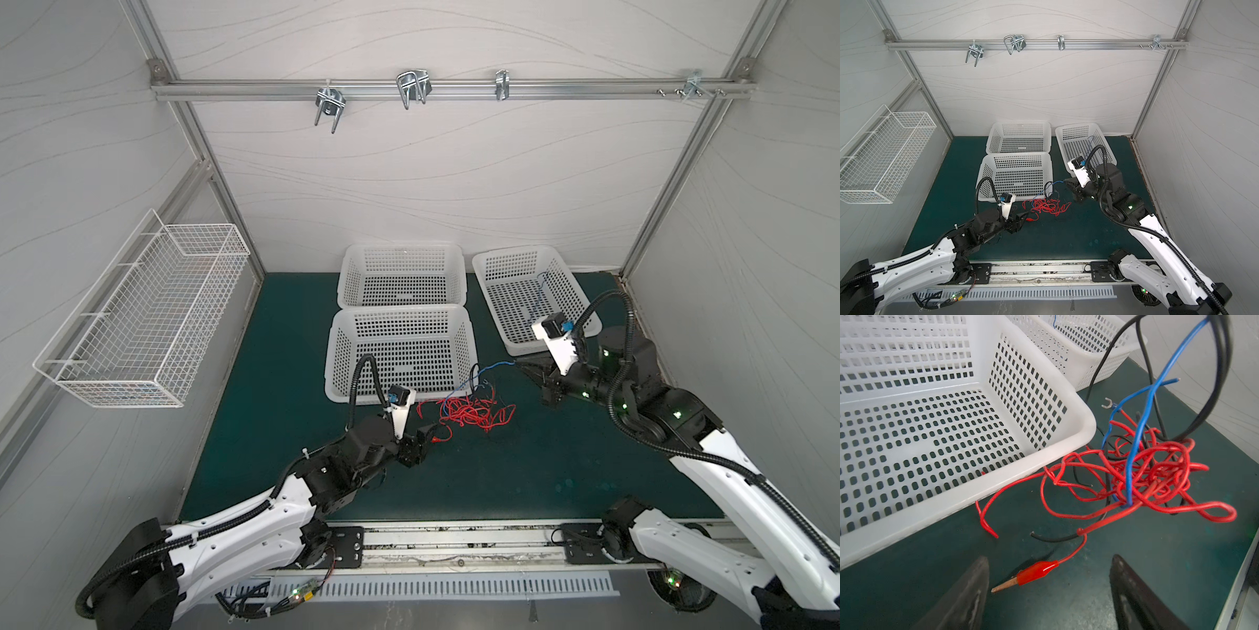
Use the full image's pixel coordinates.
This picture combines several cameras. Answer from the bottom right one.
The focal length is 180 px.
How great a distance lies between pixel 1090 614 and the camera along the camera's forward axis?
0.191 metres

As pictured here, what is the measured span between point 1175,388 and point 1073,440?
24.68 inches

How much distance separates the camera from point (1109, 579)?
0.700 feet

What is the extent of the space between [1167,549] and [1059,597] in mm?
174

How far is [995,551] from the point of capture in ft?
0.640

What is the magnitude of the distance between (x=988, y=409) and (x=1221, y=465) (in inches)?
20.46

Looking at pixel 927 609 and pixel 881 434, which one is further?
pixel 881 434

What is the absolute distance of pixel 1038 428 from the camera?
0.249 m

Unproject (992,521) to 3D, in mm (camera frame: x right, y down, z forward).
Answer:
(-68, 54, 210)

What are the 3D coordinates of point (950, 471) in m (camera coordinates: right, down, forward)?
(-0.126, -0.002, 0.222)

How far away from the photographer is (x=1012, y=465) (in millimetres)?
135

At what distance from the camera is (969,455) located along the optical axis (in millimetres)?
241

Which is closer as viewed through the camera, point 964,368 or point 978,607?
point 978,607

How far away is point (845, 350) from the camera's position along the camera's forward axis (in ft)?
0.618

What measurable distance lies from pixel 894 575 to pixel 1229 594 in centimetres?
40.4

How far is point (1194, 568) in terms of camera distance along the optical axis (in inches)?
9.95

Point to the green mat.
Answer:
(1140, 574)

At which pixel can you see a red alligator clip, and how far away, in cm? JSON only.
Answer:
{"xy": [1037, 572], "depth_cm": 18.7}

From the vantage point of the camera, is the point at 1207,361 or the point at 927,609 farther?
the point at 1207,361
